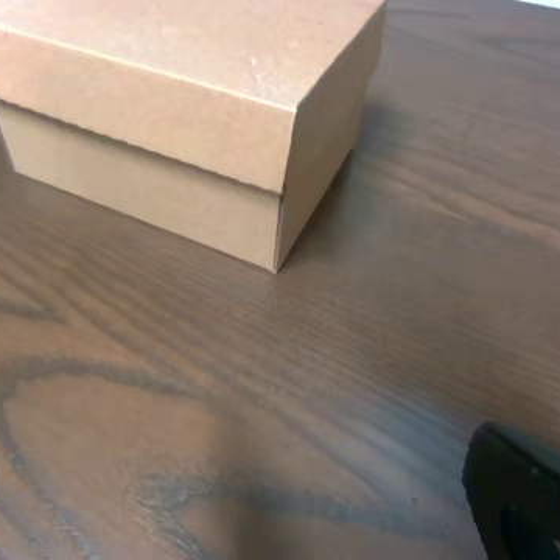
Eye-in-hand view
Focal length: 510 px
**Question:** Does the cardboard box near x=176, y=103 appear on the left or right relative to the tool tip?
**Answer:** Left

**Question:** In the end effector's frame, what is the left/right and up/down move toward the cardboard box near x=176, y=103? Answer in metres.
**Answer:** Left: 0.021 metres / up: 0.049 metres

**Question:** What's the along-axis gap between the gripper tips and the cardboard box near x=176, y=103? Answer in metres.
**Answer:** ~0.159 metres

